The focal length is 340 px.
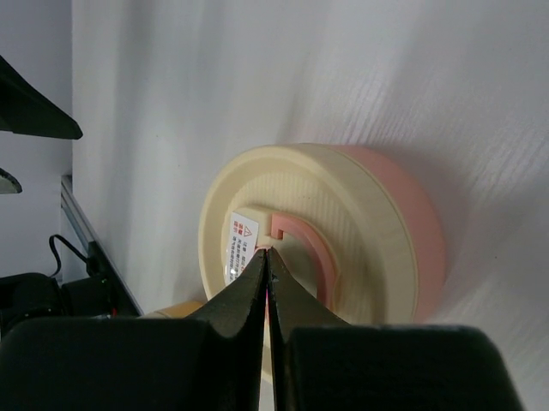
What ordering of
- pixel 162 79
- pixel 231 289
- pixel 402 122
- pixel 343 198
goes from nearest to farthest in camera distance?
1. pixel 231 289
2. pixel 343 198
3. pixel 402 122
4. pixel 162 79

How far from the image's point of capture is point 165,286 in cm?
39.8

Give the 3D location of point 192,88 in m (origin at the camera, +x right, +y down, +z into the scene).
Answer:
(-0.073, -0.106, 0.297)

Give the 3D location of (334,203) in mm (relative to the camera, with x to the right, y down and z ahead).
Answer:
(23, -2, 130)

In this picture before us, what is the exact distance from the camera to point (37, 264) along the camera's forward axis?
2.545 ft

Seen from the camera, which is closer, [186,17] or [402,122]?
[402,122]

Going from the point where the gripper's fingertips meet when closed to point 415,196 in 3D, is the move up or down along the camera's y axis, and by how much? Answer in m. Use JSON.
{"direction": "up", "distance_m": 0.026}

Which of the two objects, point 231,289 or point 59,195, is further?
point 59,195

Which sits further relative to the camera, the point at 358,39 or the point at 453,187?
the point at 358,39

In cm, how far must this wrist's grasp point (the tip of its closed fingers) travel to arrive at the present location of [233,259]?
2.9

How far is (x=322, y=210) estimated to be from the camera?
0.442 feet

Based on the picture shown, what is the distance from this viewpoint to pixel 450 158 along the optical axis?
0.499 ft

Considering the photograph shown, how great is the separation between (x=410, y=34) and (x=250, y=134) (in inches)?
4.96

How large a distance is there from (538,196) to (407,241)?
56 millimetres

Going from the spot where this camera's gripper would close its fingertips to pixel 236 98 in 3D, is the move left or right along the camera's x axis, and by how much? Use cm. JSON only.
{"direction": "left", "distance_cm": 2.5}

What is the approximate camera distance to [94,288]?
50.5 cm

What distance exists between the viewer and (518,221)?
137mm

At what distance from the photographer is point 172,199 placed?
35.3 cm

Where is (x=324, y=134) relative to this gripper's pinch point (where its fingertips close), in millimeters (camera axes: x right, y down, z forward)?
(34, -65, 52)

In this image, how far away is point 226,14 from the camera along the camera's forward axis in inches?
9.90

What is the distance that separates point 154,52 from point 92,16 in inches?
7.82

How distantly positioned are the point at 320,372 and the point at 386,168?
0.439ft

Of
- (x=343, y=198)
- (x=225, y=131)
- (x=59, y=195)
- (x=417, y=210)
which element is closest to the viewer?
(x=343, y=198)

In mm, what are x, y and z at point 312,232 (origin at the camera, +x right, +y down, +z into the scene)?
(16, 10, 137)

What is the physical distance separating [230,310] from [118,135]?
423mm

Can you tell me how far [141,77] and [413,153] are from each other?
31.7cm

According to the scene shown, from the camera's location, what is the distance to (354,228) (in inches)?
4.88
